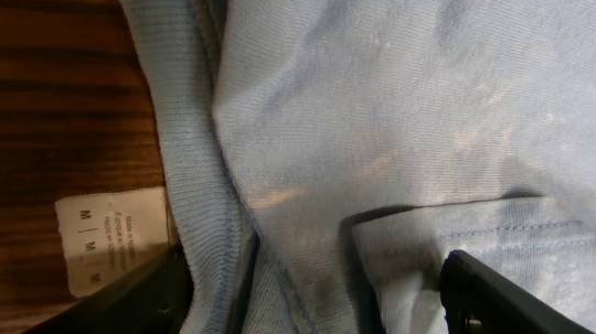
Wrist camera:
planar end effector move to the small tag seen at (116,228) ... 0.049 m to the left, 0.013 m up.
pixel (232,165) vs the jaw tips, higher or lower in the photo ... Higher.
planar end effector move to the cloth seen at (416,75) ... 0.028 m to the right, 0.044 m up.
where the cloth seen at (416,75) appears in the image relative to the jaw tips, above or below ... Above.
